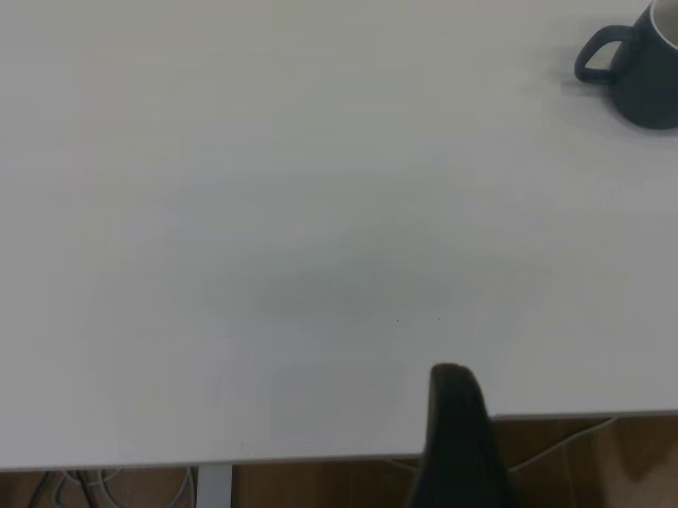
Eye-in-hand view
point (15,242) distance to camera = 506mm
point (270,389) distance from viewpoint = 461mm
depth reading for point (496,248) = 513mm
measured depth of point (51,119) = 557mm
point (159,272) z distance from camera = 498mm
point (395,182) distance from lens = 537mm
